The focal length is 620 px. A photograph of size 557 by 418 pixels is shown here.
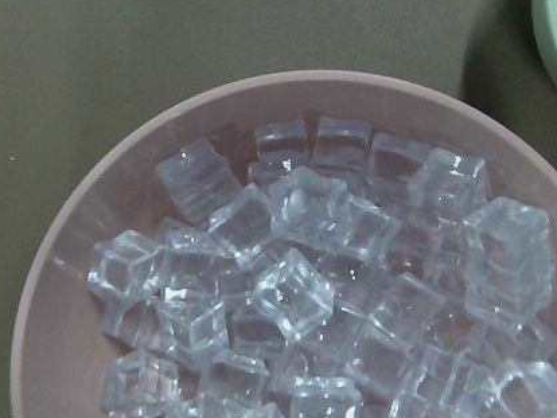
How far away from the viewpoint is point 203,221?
23.9 cm

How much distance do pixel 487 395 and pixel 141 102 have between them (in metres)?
0.193

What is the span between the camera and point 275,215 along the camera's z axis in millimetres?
235

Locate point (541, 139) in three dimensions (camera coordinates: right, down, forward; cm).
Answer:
(12.1, -3.3, 29.7)

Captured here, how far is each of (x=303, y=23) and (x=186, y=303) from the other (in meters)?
0.142

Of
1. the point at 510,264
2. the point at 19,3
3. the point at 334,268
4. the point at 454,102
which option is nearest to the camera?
the point at 454,102

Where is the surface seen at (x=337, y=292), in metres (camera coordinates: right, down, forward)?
(0.023, 0.033, 0.248)

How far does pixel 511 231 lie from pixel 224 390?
12.4cm

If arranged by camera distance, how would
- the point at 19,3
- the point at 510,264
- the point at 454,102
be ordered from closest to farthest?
the point at 454,102
the point at 510,264
the point at 19,3

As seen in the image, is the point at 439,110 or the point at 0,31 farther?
the point at 0,31

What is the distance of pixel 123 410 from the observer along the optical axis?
0.819 feet

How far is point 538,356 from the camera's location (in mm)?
237

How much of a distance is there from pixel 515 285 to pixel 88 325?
15.7 cm

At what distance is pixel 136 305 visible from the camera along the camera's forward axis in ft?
0.793

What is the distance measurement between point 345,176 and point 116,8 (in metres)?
0.142

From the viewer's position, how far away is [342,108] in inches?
8.57

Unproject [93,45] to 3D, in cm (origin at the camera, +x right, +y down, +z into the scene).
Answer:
(-8.9, -7.9, 29.2)

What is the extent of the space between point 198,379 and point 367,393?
0.067 metres

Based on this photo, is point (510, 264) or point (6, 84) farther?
point (6, 84)

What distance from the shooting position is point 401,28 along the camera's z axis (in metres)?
0.294

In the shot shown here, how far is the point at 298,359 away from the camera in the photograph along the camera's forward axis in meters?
0.250

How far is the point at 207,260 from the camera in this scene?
9.45 inches

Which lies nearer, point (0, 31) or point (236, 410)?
point (236, 410)
